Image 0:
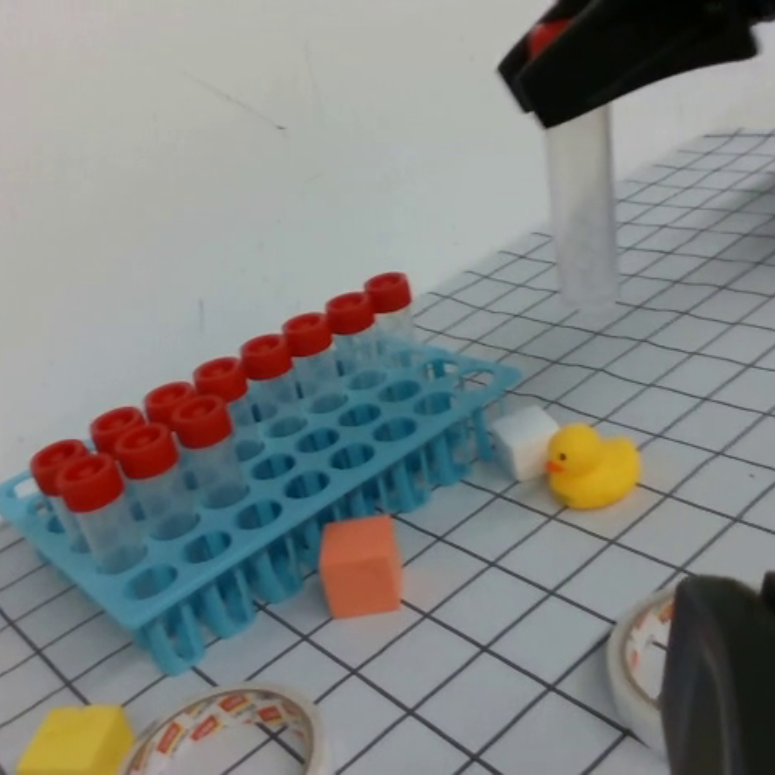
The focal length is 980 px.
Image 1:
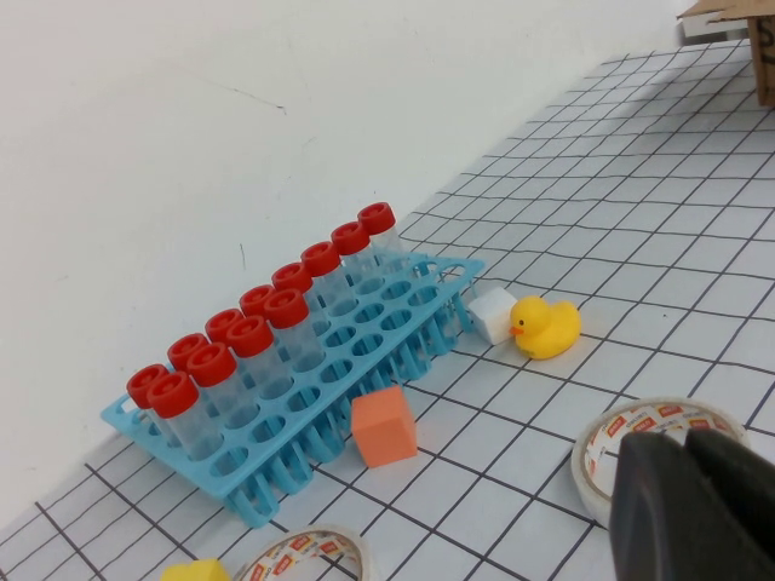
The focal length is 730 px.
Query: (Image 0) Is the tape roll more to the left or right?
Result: left
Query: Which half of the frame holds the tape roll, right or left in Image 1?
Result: right
